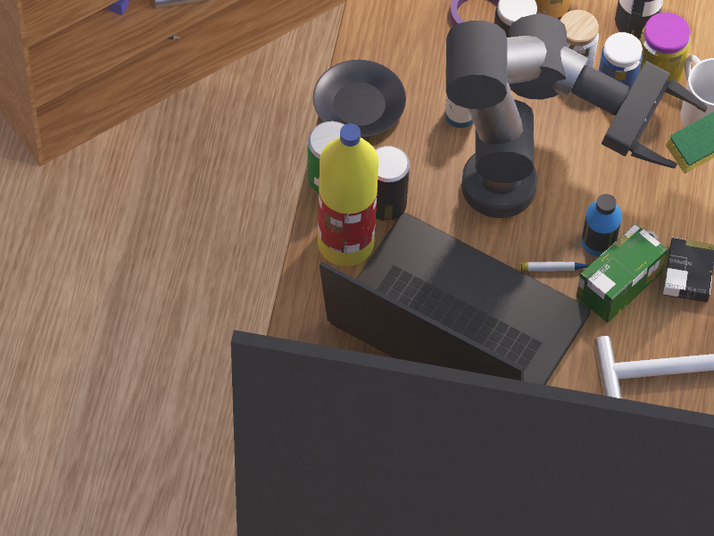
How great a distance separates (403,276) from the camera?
417.2cm

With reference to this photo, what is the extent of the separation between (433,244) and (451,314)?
0.129 metres

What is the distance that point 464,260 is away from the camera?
13.750ft

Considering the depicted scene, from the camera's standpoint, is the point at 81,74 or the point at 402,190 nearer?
the point at 402,190

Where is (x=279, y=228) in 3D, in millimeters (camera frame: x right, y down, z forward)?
(-153, -78, 5333)

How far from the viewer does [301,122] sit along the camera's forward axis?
5.462 meters

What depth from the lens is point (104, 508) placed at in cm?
501.3

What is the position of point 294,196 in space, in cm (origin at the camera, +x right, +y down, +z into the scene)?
(-12.5, -14.3, 537.2)

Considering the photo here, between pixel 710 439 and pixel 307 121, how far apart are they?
1894 millimetres

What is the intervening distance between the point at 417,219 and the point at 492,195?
0.123 metres

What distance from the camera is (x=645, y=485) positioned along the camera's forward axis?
3901 millimetres

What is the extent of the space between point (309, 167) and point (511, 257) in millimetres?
347

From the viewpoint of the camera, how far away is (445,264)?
13.734ft

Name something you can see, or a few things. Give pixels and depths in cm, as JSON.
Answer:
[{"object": "bottle", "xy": [347, 198], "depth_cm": 402.4}]

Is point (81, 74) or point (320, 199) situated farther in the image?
point (81, 74)

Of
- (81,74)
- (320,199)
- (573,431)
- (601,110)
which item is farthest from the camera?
(81,74)

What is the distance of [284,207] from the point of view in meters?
5.358

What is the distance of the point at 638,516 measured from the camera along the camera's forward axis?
399.0cm
